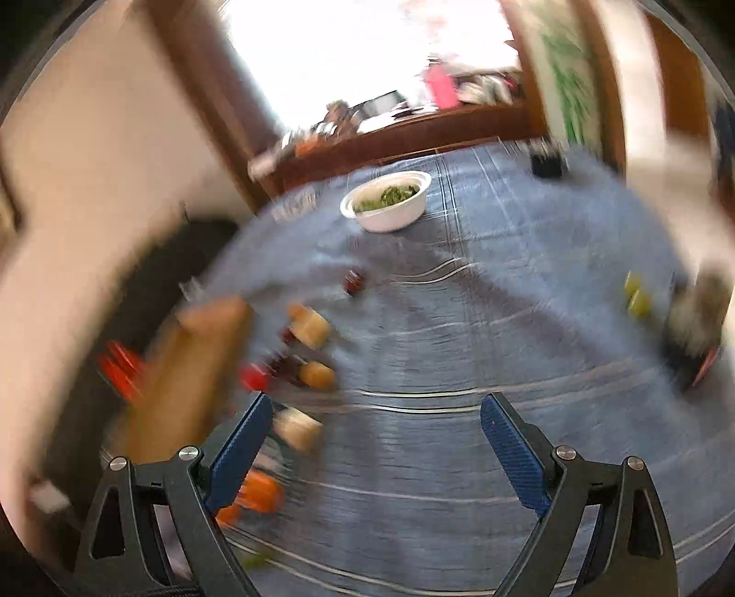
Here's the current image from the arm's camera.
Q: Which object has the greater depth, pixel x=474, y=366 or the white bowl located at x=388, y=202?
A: The white bowl located at x=388, y=202.
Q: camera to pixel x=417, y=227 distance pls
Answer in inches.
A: 16 in.
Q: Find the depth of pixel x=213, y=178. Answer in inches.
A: 55 in.
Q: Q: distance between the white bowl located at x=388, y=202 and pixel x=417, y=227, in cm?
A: 6 cm.
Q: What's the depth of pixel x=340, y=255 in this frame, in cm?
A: 44 cm.
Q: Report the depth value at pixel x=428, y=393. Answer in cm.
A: 23 cm.
